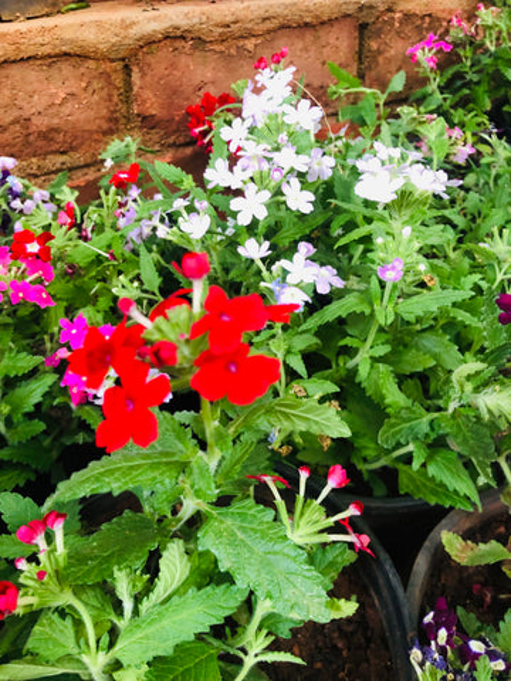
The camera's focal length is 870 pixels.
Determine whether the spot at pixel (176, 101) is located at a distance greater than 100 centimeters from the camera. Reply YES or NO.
NO.
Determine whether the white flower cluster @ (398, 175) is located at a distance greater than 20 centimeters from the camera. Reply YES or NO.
YES.
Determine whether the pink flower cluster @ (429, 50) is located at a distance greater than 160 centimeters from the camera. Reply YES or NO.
NO.
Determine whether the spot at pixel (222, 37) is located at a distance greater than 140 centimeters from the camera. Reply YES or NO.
NO.
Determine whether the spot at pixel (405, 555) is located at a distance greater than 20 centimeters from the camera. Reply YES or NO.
YES.
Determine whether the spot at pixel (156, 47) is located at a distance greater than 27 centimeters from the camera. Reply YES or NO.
YES.
